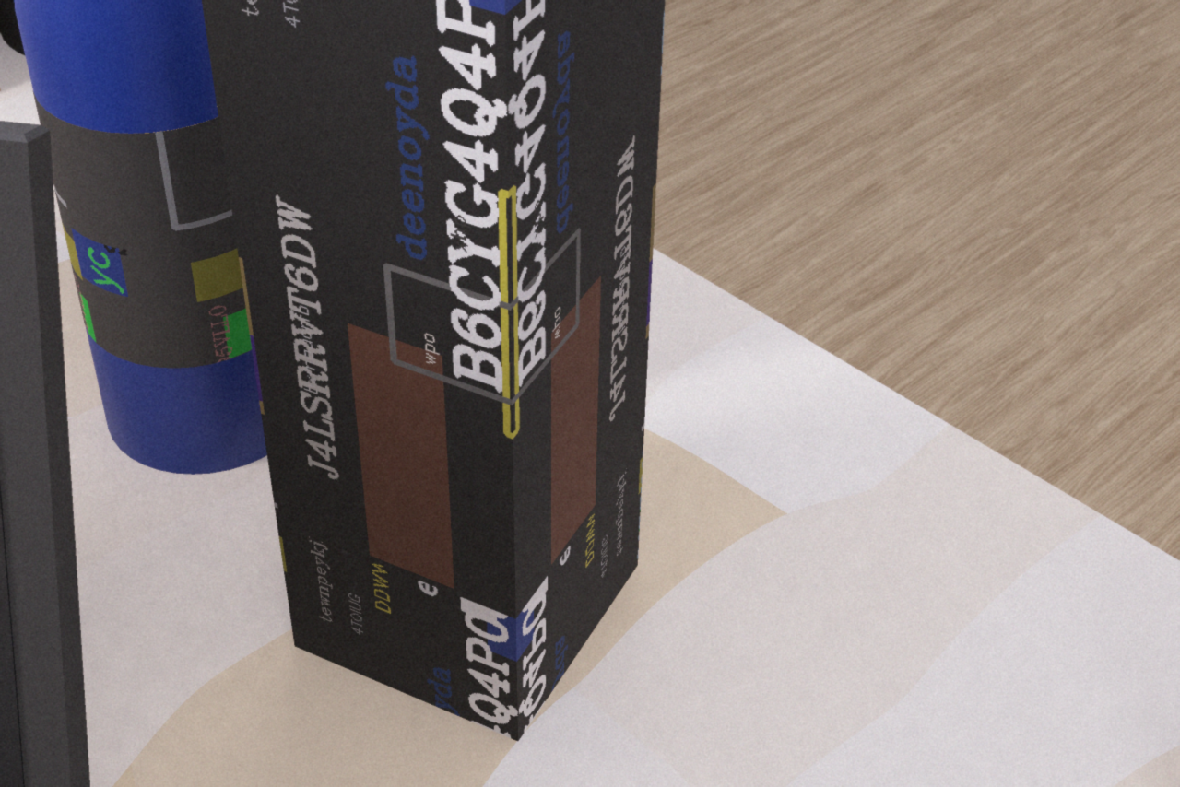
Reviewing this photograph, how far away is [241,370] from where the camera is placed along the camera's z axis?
48.2 centimetres

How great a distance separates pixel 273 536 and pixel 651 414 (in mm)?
119

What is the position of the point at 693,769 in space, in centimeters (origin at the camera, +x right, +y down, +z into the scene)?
(2.5, 9.2, 42.4)

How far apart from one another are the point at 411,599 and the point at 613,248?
3.92 inches

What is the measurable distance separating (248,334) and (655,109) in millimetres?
153

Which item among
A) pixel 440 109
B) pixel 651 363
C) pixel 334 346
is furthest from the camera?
pixel 651 363

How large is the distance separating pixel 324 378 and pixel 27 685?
9.9cm

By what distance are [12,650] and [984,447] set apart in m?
0.304

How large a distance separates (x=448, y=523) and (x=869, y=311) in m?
1.566

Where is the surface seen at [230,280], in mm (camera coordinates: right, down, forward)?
(-96, -30, 462)

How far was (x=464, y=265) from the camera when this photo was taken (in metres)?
0.339

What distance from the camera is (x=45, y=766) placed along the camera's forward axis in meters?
0.316

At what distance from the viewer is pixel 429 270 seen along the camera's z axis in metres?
0.344

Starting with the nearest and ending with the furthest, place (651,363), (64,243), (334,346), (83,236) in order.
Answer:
(334,346), (83,236), (651,363), (64,243)

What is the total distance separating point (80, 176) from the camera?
439mm

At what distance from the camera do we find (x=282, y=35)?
1.068ft

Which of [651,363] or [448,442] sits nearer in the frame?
[448,442]

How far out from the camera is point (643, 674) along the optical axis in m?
0.446

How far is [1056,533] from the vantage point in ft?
1.600

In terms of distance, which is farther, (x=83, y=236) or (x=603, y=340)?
(x=83, y=236)

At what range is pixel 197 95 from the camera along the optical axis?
0.425m

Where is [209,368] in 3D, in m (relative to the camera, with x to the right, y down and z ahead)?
(-0.105, -0.007, 0.477)
